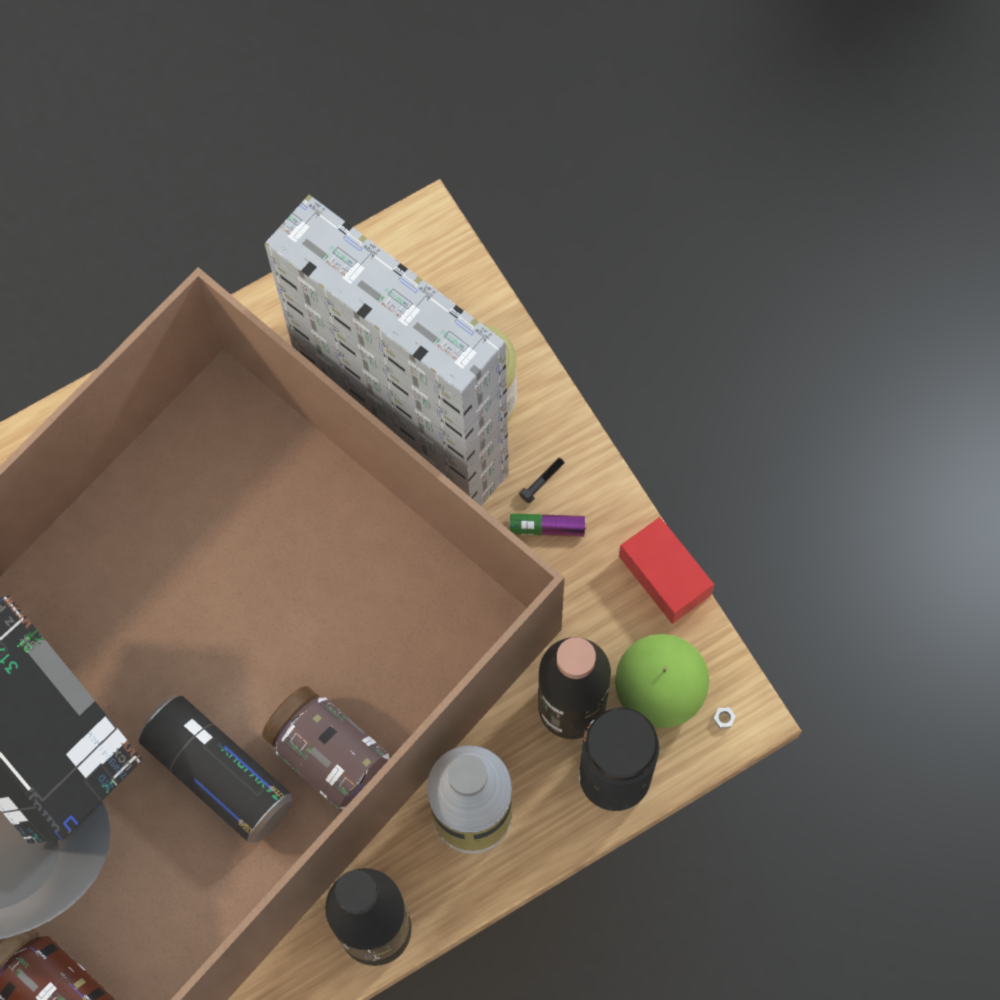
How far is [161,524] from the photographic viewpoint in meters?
2.017

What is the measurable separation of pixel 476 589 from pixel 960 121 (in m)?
1.290

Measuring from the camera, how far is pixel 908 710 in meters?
2.752

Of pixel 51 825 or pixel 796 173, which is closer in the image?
pixel 51 825

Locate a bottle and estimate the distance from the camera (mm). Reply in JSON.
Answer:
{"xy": [470, 799], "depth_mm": 1787}

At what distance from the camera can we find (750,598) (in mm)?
2796

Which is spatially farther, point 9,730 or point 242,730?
point 242,730

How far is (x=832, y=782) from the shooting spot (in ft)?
8.949

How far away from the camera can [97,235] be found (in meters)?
2.947

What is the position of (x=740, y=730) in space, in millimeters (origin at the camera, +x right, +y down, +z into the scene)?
(203, 195, 1960)

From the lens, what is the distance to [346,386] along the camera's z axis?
1.940 m

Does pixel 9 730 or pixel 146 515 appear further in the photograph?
pixel 146 515

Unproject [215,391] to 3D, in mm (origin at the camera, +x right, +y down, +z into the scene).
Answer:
(-252, -96, 2053)

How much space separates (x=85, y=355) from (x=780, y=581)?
90.6 centimetres

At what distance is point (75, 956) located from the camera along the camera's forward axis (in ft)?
6.256

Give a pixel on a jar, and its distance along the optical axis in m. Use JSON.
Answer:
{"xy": [618, 759], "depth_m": 1.807}

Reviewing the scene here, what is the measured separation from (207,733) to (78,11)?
1.439 metres

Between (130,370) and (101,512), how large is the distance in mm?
157

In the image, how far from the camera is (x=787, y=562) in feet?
9.214
